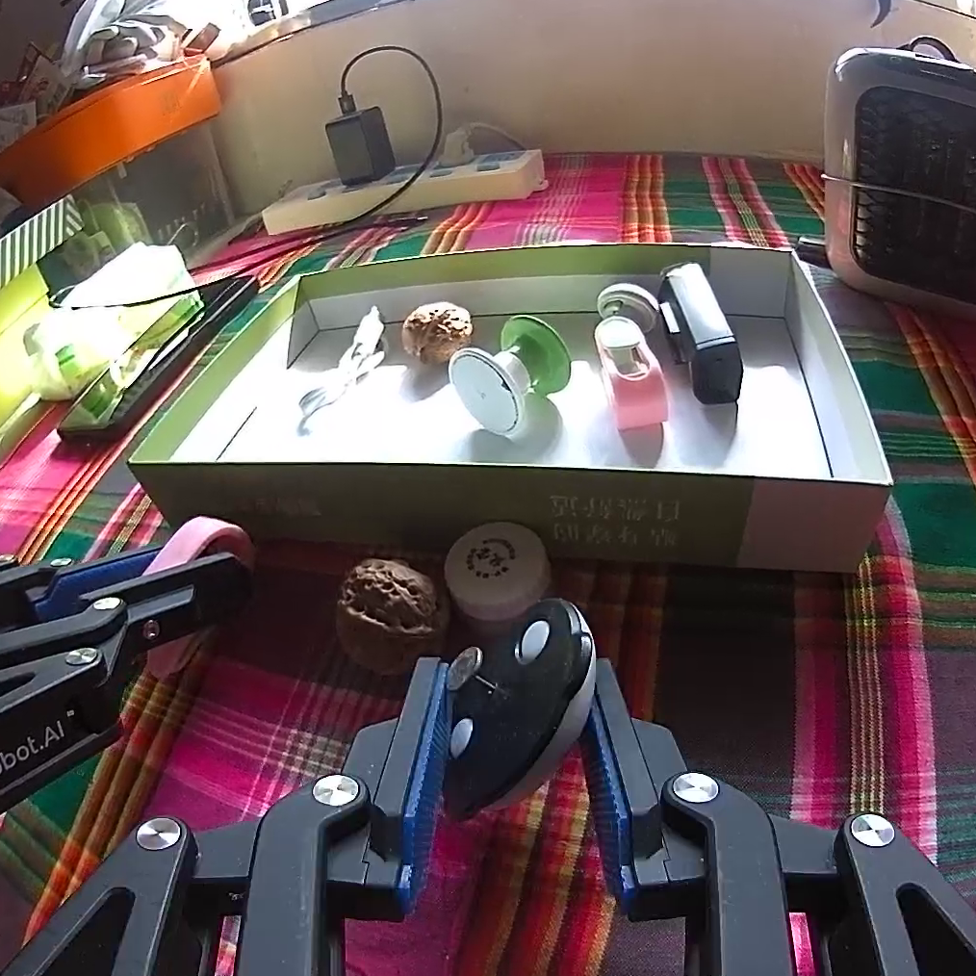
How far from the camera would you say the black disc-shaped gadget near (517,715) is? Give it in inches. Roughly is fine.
4 in
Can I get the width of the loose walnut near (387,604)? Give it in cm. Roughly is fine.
3 cm
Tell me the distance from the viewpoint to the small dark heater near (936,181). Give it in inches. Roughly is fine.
7 in
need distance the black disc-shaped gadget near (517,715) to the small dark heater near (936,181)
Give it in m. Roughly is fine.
0.28 m
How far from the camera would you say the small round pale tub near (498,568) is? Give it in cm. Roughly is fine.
15 cm
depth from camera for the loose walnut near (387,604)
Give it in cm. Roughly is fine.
14 cm
